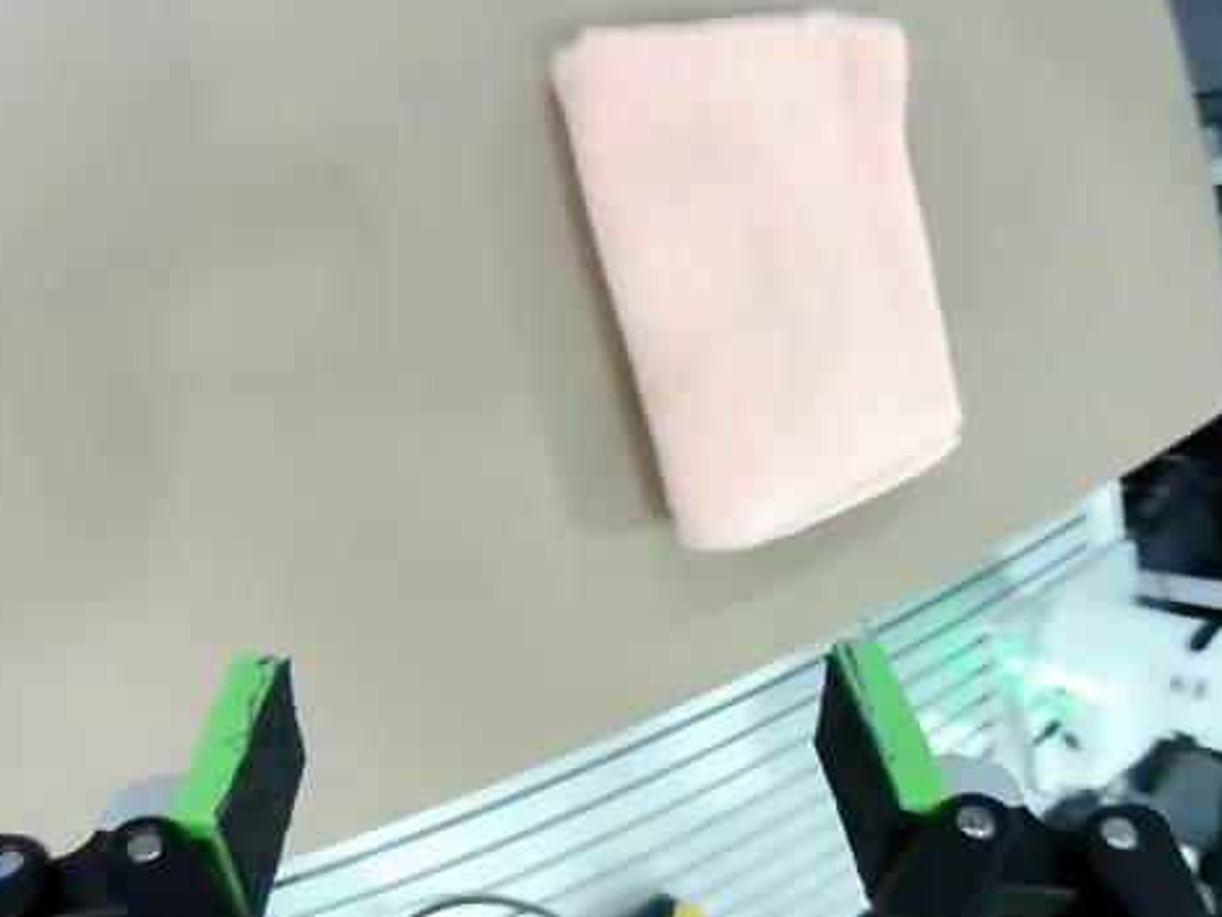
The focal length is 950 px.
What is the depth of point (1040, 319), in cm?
61.9
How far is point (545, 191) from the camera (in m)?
0.460
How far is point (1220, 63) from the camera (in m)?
2.264
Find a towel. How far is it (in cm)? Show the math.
Location: (736, 144)
Edges: (724, 23), (799, 527)
Span in pixels = √((799 - 724)² + (527 - 23)²) = 510 px
Real span ≈ 25.4 cm
Distance = focal length × real span / span in pixels = 950 × 25.4 / 510 = 47.3 cm
